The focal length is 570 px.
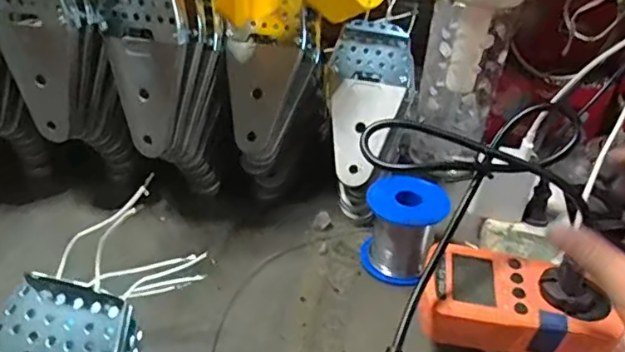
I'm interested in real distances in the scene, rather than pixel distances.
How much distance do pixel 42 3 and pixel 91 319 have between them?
0.800ft

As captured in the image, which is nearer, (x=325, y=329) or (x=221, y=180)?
(x=325, y=329)

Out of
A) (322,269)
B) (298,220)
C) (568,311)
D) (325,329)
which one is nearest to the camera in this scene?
(568,311)

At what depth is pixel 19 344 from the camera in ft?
1.018

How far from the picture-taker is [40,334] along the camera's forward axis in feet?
1.024

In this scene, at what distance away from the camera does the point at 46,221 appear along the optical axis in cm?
51.4

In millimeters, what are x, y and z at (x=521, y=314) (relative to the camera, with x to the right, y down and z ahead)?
(134, 89, 357)

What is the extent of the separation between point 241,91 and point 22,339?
270 millimetres

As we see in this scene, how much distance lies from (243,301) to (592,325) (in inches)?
9.78

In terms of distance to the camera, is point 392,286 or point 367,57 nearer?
point 392,286

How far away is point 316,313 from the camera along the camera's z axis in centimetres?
44.0

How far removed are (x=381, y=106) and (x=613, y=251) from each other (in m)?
0.260

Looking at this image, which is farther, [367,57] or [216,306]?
[367,57]

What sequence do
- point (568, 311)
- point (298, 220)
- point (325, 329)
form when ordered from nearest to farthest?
1. point (568, 311)
2. point (325, 329)
3. point (298, 220)

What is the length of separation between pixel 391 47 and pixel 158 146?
0.732ft

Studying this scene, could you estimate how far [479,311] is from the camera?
1.180 feet

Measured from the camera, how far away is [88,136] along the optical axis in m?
0.511

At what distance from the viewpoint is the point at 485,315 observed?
358mm

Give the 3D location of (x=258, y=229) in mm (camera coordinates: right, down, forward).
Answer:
(-49, 48, 523)

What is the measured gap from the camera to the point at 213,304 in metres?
0.437

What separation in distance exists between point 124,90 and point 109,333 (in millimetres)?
225

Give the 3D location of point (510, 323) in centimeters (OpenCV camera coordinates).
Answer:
(12.6, 9.4, 35.5)

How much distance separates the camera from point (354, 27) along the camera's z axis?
20.60 inches
